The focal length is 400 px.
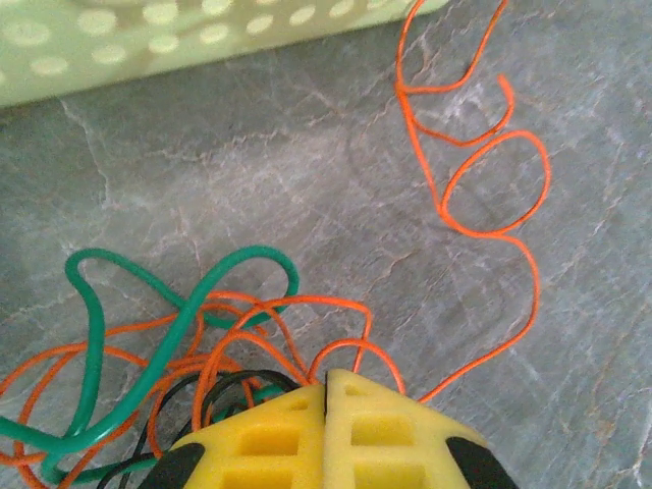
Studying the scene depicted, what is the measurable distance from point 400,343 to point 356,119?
0.292 feet

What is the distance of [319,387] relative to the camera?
8.2 centimetres

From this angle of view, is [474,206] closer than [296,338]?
No

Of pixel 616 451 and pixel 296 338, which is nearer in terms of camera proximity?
pixel 296 338

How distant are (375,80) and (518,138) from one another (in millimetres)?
73

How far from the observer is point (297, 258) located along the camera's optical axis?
0.145 m

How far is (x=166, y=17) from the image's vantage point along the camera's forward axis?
10.0cm

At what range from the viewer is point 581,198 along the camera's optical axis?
19.0 cm

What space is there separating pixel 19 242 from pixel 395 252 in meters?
0.126

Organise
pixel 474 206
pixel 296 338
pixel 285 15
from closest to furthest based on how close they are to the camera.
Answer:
pixel 285 15 → pixel 296 338 → pixel 474 206

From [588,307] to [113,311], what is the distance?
0.201 m

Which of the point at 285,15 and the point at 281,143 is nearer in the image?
the point at 285,15

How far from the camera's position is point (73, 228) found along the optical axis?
124 mm

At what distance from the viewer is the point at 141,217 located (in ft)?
0.426

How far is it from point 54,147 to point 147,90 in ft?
0.112

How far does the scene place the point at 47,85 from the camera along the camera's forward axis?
11.2 cm

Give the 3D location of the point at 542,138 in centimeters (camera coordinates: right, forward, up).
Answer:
(10.3, 18.5, 5.0)

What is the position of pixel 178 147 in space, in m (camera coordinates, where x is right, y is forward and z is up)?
(-0.048, 0.135, 0.033)

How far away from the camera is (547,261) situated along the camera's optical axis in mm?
181

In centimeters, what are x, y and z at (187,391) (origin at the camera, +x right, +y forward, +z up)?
(-4.4, 13.1, -4.8)

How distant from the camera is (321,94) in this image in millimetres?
152

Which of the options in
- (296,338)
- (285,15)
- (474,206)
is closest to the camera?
(285,15)

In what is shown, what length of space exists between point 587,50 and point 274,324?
202 mm
